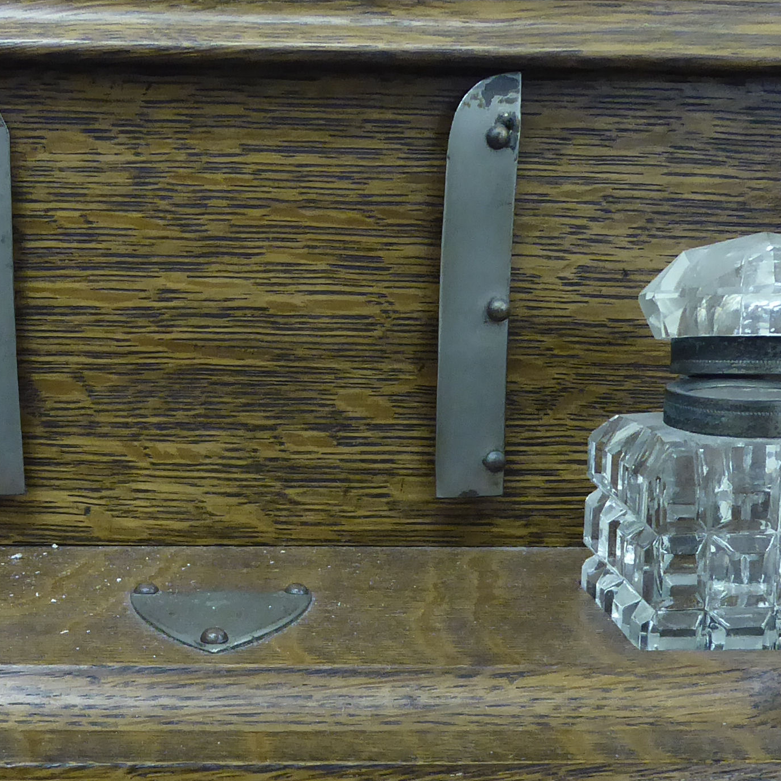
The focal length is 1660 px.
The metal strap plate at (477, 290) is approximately 1.6 centimetres in width.
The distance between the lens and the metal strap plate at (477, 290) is 37.0 centimetres.
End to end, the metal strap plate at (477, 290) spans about 9.3 centimetres.
